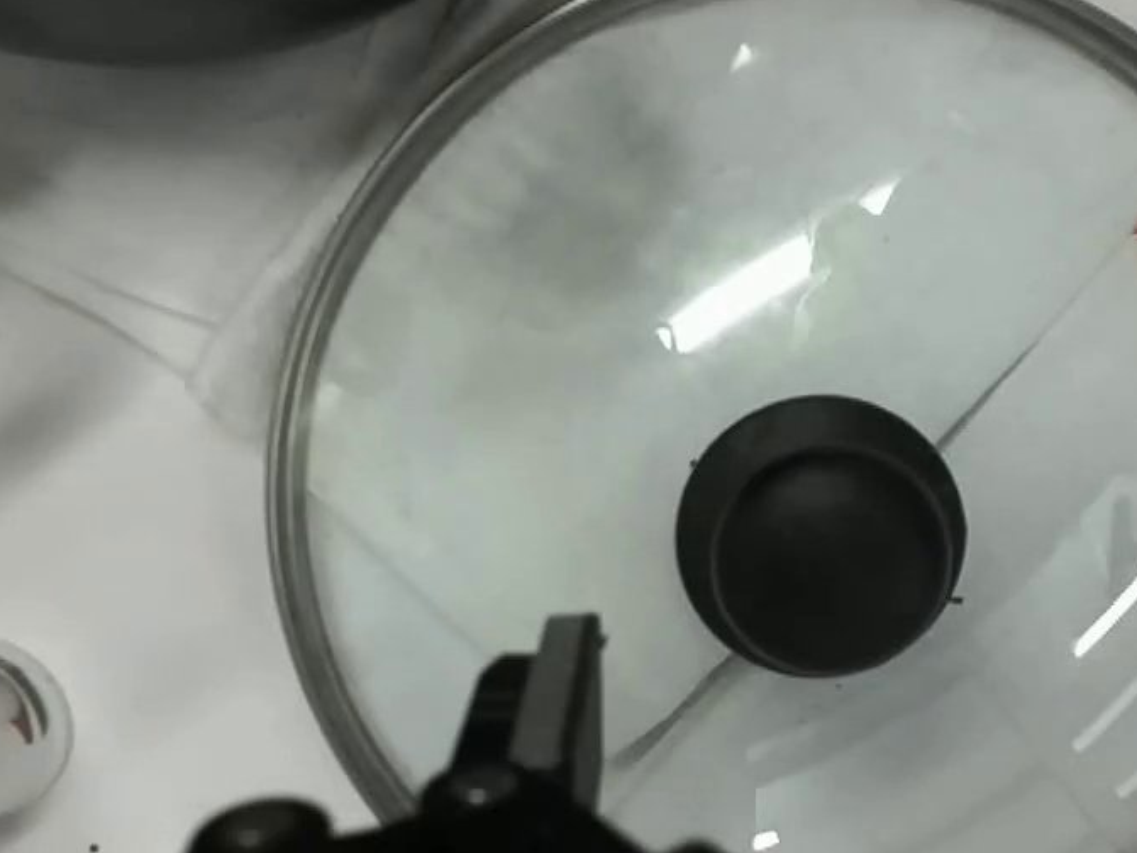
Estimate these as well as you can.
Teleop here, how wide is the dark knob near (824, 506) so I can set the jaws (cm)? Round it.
6 centimeters
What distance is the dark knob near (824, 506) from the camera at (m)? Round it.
0.24 meters
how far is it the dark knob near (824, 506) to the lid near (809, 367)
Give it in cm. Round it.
6 centimeters
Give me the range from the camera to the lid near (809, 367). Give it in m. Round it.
0.29 meters
